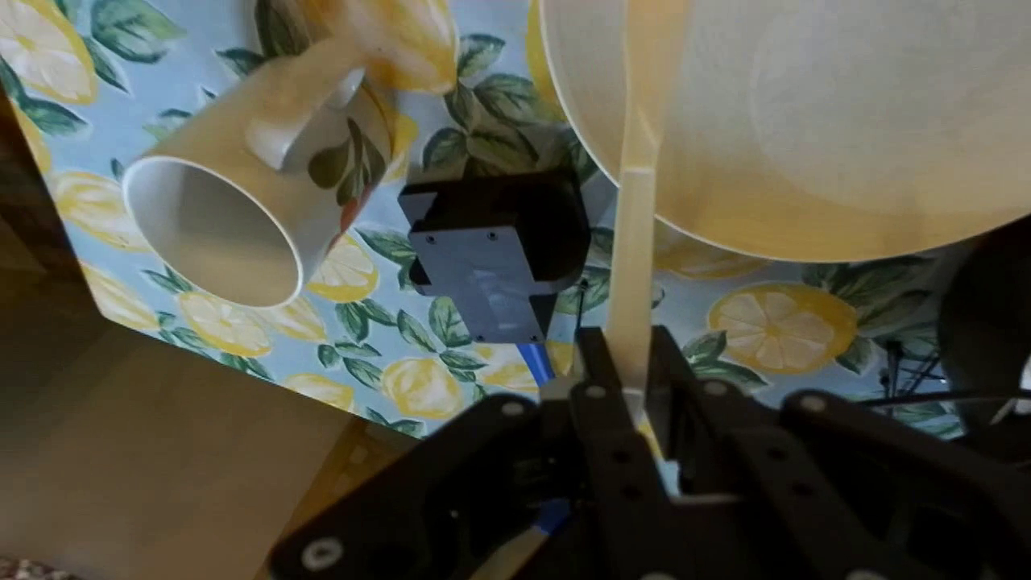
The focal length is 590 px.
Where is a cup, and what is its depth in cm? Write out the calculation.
Location: (230, 226)
Endpoints: (168, 264), (377, 107)
Size in pixels = sqrt((377 - 168)**2 + (264 - 107)**2) = 261 px
Actual size ~ 12.8 cm
Depth = focal length * actual size / size in pixels = 590 * 12.8 / 261 = 28.9 cm
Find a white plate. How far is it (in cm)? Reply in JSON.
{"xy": [846, 151], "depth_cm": 24.2}
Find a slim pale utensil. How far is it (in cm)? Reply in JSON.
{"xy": [631, 283], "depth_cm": 16.0}
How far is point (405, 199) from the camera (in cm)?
32.1
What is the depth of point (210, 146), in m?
0.236
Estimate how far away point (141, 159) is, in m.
0.244
